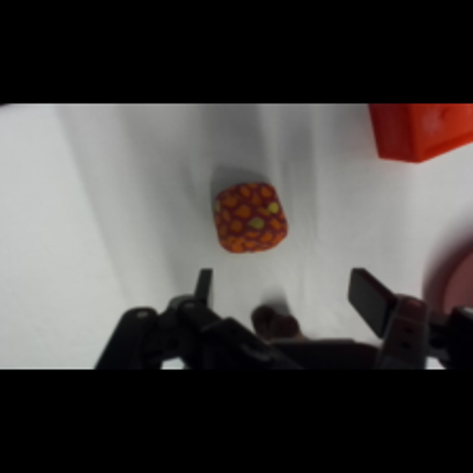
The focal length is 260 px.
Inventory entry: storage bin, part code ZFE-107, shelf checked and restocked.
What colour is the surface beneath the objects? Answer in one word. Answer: White
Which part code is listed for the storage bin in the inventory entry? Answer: Part code ZFE-107
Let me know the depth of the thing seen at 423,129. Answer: 7.4 in
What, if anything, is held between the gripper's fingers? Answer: The gripper isn't holding anything.
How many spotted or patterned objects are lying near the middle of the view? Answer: There is one patterned object near the middle.
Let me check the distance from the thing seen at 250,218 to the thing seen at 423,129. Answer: 5.7 in
